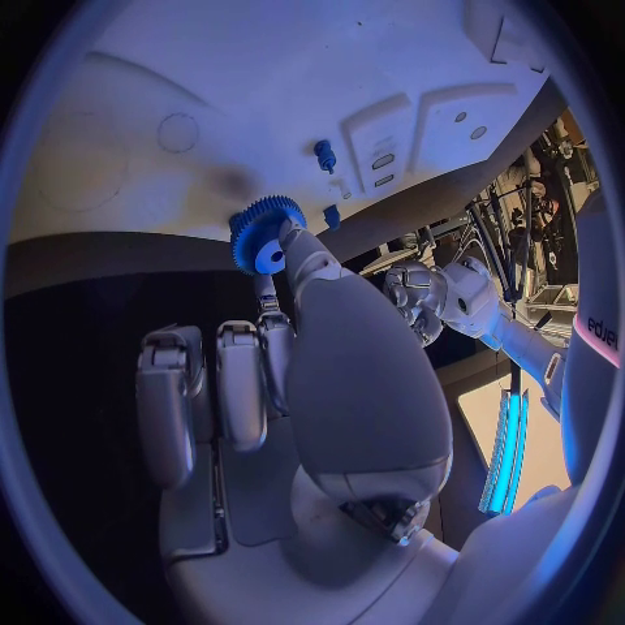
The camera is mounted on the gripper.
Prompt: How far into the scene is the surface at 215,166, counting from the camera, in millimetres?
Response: ~95 mm

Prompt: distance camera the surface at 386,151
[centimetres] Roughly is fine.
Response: ~13 cm

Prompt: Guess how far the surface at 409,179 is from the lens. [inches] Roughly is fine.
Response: ~7 in

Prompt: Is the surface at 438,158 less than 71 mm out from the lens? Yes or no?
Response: no

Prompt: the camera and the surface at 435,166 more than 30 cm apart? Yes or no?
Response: no

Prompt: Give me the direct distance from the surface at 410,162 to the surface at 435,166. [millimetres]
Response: ~54 mm

